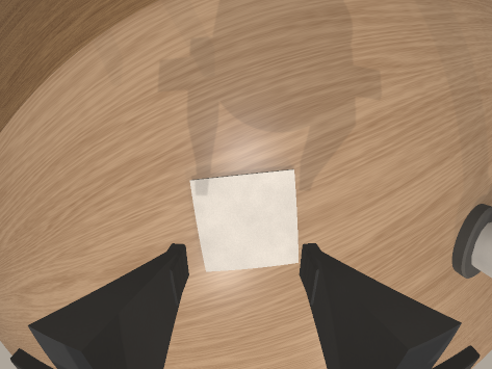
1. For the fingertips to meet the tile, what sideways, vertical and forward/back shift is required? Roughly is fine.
right 0 cm / up 1 cm / forward 5 cm
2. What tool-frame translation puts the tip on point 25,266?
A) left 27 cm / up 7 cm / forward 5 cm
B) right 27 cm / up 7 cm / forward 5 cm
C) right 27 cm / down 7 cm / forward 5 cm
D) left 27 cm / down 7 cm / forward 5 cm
D)
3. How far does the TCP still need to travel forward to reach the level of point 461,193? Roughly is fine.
5 cm
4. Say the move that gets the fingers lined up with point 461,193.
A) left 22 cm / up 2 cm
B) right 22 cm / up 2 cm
B)
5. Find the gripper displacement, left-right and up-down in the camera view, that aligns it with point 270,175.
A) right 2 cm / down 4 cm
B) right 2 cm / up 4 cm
B)
